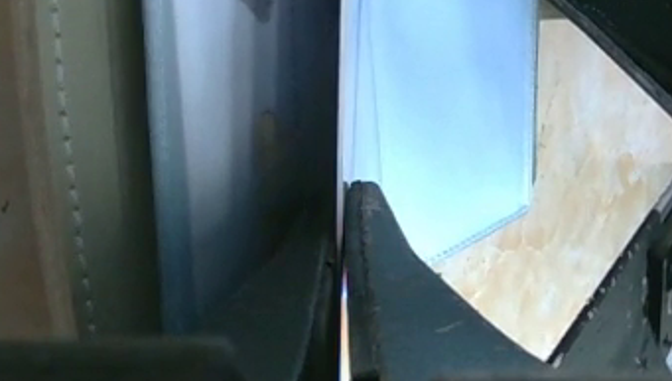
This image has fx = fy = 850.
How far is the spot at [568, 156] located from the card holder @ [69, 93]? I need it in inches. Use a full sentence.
The segment joining the spot at [568, 156] and the card holder @ [69, 93] has a length of 9.4 inches.
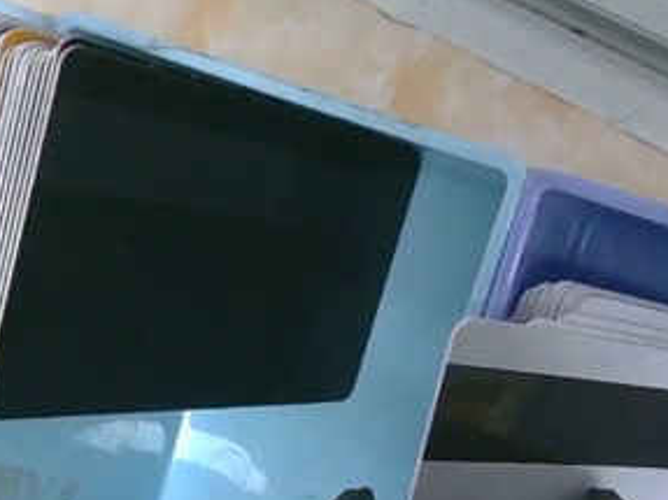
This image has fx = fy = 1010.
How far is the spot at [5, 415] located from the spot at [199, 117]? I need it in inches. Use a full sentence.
The segment joining the spot at [5, 415] and the spot at [199, 117] has a length of 2.0 inches.
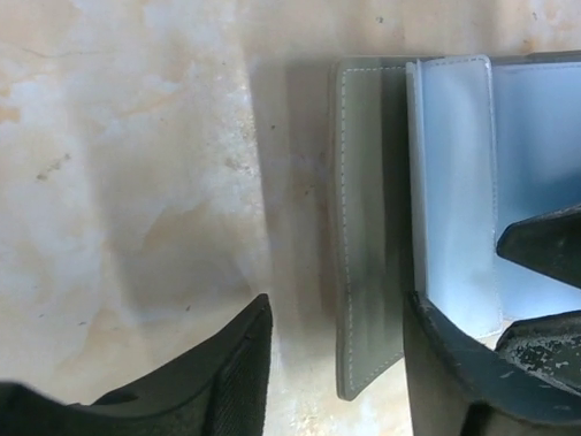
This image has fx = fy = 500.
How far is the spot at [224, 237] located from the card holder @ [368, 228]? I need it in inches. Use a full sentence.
The segment joining the spot at [224, 237] and the card holder @ [368, 228] has a length of 1.7 inches.
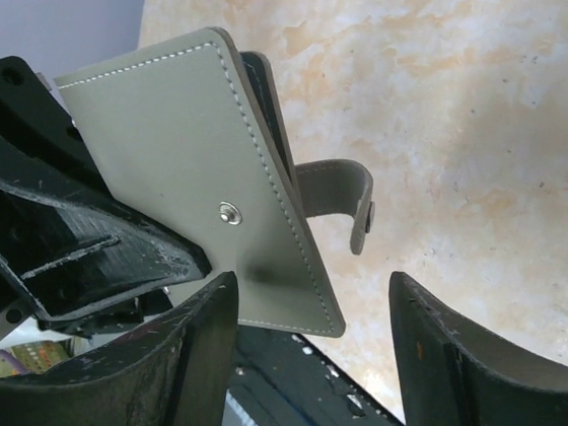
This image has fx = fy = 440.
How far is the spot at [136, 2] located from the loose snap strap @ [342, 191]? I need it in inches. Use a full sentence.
The segment joining the spot at [136, 2] and the loose snap strap @ [342, 191] has a length of 24.5 inches.
